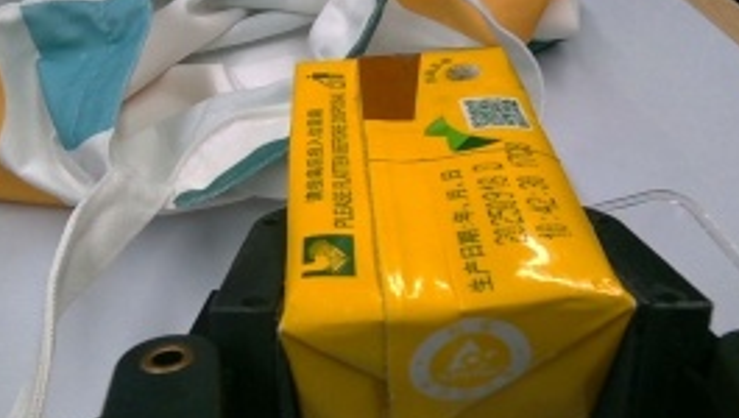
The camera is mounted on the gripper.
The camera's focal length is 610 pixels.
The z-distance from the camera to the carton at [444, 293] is 63 millimeters.
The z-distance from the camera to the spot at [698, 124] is 342 millimeters.
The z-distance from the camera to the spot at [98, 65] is 270 millimeters.
